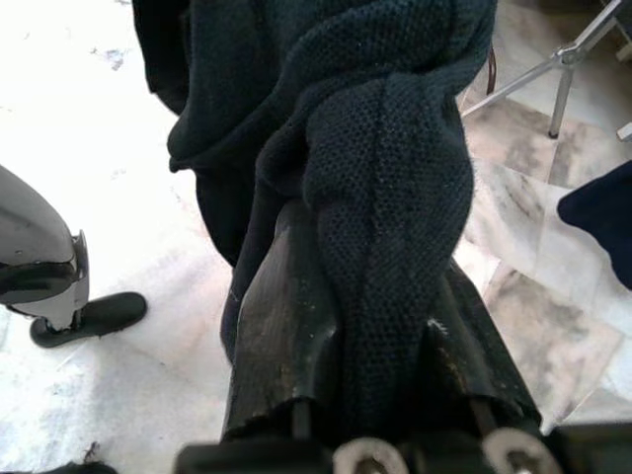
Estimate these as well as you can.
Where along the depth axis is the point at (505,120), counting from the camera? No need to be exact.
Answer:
118 cm
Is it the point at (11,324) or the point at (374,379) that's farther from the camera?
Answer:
The point at (11,324)
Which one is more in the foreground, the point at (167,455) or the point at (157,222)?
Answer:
The point at (167,455)
